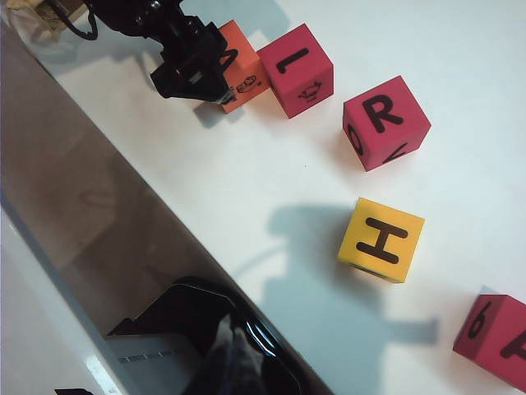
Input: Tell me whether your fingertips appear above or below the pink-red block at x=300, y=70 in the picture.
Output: Below.
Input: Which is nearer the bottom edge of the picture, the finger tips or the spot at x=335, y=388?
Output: The spot at x=335, y=388.
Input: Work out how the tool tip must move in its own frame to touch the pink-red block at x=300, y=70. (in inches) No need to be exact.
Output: right 1, then up 0, then forward 11
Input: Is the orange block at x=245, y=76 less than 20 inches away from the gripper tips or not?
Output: Yes.
